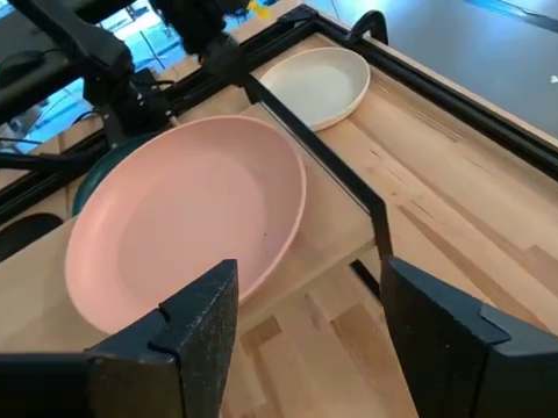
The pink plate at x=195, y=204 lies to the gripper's left.
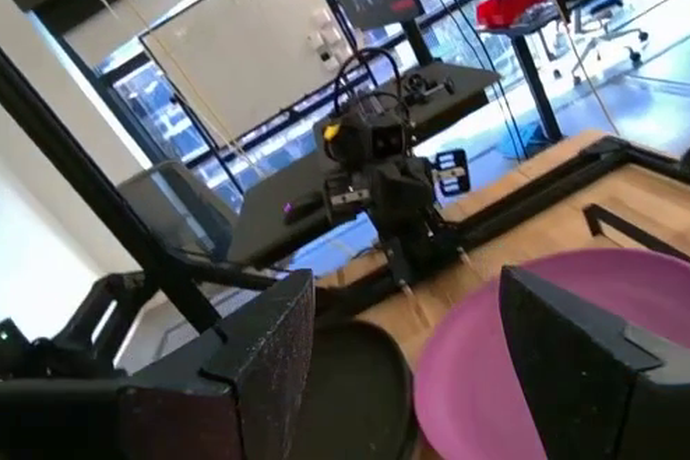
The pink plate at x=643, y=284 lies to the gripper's right.
